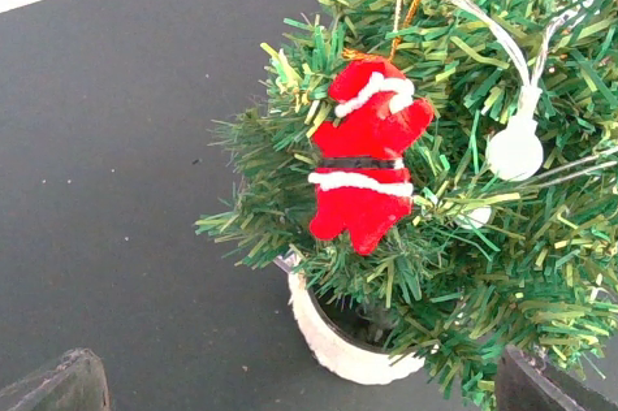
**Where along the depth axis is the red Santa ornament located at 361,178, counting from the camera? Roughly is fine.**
It's 147 millimetres away.

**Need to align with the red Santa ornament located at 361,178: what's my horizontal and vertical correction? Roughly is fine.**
16 millimetres right and 14 millimetres up in the tool frame.

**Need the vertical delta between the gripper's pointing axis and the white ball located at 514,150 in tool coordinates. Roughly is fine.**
23 millimetres up.

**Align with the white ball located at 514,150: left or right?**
The answer is right.

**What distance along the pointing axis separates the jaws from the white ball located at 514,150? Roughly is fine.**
Close to 63 millimetres.

